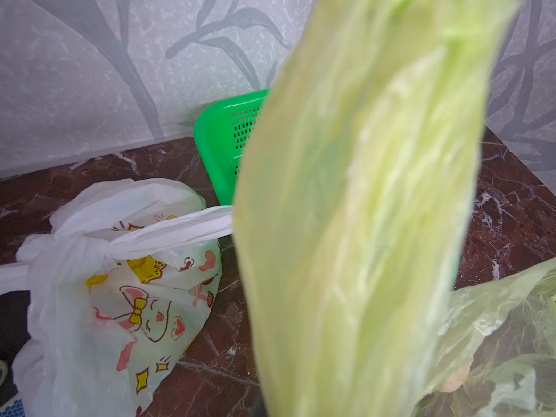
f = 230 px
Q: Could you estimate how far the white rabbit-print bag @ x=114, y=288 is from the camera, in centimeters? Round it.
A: 24cm
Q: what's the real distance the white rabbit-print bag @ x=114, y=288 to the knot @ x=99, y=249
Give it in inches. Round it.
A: 2in
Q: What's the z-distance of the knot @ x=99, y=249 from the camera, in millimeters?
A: 211mm
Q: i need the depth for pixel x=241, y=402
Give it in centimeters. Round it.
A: 29cm
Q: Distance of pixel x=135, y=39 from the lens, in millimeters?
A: 346mm
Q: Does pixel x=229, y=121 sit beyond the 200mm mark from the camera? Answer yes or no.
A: yes
